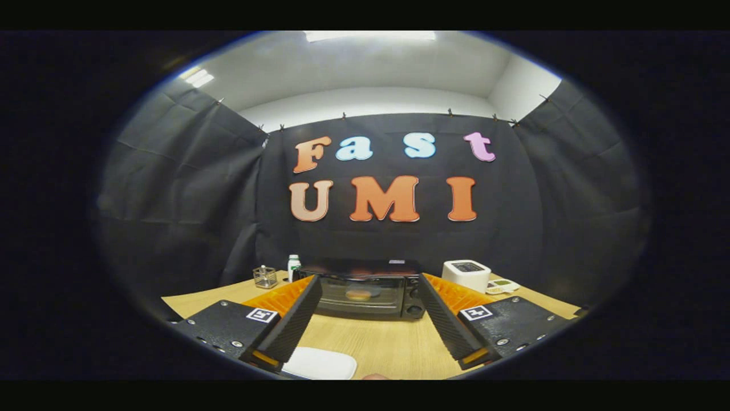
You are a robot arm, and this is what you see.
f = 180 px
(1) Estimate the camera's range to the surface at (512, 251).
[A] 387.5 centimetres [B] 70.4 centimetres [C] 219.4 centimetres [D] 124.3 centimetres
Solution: B
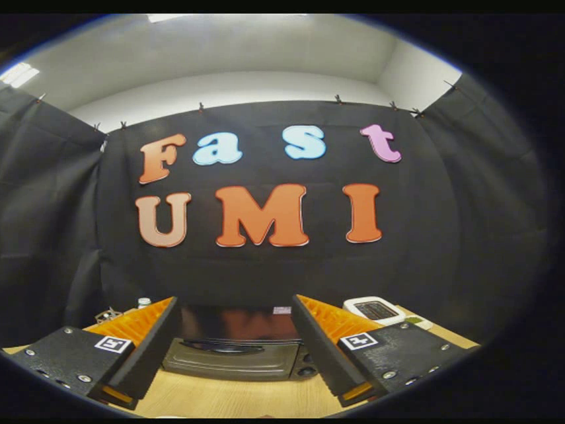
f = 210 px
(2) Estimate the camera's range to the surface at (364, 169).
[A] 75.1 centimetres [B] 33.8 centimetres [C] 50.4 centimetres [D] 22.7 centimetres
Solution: A
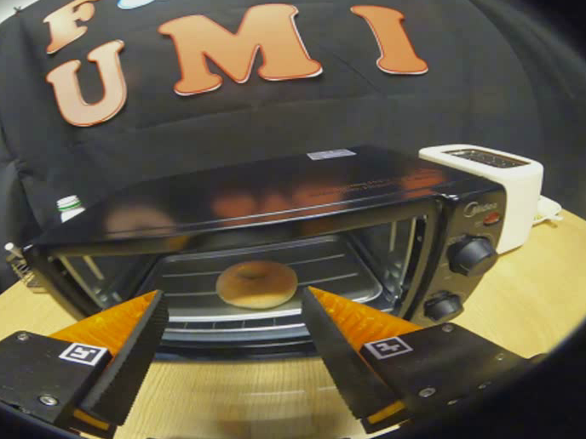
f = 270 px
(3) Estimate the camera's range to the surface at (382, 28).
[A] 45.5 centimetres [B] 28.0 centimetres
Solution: A
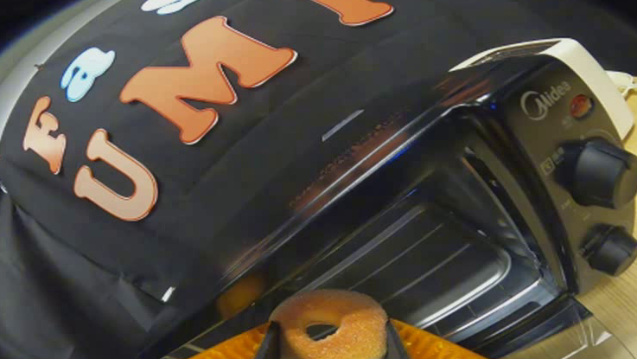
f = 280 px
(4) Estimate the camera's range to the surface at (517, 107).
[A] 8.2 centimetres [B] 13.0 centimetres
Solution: A
